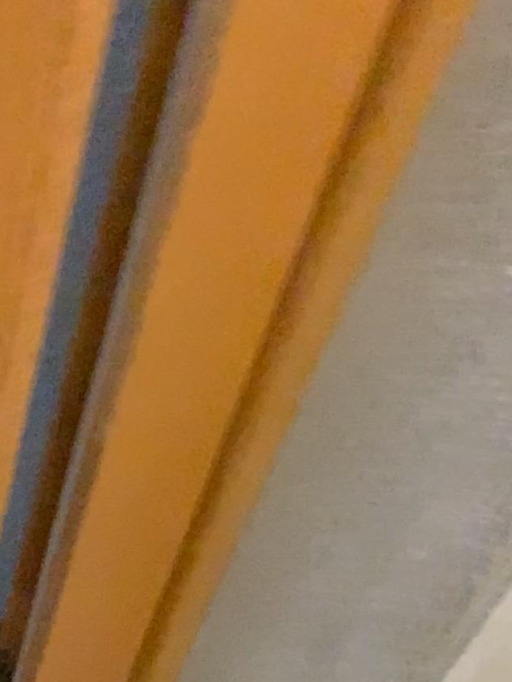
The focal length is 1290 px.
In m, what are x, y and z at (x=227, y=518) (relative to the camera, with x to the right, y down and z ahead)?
(-0.02, 0.13, 0.95)

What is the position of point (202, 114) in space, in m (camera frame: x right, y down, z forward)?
(-0.03, -0.11, 0.65)

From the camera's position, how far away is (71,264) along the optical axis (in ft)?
2.37

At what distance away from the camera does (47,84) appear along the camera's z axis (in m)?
0.62

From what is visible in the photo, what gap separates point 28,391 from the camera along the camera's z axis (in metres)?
0.89

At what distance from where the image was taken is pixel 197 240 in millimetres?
715

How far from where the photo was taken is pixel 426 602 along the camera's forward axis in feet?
2.90

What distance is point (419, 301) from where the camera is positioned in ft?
2.55

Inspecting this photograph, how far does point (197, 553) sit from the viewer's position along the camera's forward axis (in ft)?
3.23

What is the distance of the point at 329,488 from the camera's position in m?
0.89

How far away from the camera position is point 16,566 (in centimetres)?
95

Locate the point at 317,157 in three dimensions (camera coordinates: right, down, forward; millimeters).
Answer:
(33, -101, 723)
